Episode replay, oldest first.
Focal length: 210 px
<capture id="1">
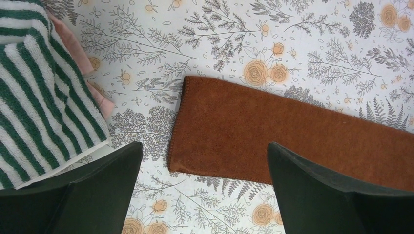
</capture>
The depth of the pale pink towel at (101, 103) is 272 mm.
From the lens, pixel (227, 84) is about 312 mm away.
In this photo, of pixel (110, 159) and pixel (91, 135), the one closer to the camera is pixel (110, 159).
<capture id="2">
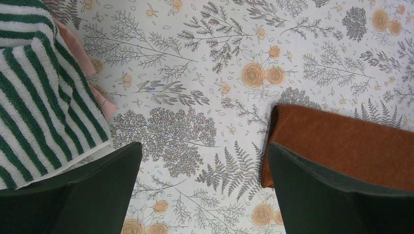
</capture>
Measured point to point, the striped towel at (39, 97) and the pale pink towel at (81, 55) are 73 mm apart.
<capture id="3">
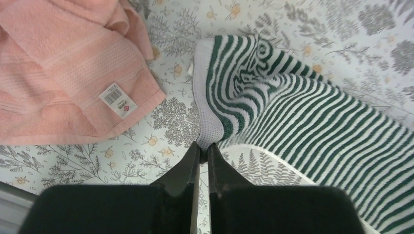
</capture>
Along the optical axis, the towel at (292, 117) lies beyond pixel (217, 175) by 273 mm.
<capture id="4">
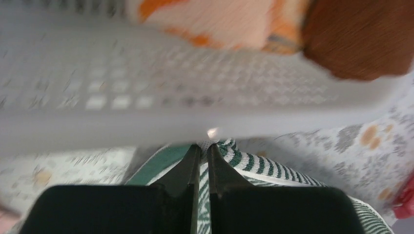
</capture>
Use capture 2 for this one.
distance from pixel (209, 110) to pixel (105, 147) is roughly 157 mm
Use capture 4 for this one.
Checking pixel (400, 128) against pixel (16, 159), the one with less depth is pixel (16, 159).
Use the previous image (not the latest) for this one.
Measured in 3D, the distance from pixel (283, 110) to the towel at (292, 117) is 22 mm.
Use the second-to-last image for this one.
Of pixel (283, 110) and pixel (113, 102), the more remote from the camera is pixel (283, 110).
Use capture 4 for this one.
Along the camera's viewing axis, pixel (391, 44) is 123 mm out.
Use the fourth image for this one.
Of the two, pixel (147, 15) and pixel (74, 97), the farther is pixel (74, 97).
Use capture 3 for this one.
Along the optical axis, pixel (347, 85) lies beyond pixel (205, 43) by 64 mm.
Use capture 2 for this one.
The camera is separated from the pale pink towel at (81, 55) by 266 mm.
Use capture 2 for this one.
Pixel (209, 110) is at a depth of 324 mm.
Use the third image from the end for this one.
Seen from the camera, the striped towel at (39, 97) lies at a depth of 227 mm.
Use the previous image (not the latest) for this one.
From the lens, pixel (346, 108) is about 370 mm away.
